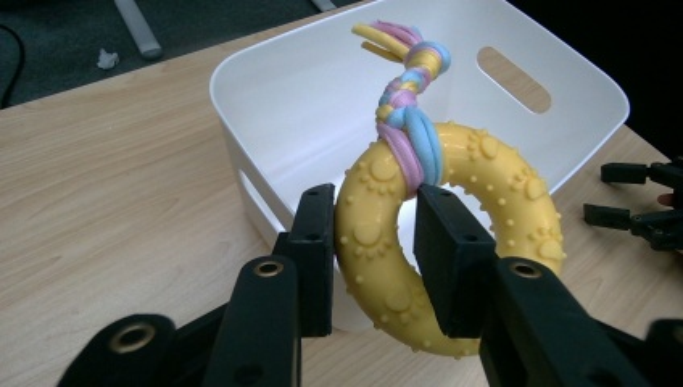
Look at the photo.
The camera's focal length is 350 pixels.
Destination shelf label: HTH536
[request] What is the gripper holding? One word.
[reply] Toy
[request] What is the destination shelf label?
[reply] HTH536
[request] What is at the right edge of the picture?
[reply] It is a black gripper with two fingers.
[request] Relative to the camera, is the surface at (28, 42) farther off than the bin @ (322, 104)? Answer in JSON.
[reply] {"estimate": true}
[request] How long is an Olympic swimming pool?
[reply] 50 metres
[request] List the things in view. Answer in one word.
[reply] Toy, bin, table, grippers
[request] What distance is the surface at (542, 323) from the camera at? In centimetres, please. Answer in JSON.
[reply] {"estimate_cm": 5.4}
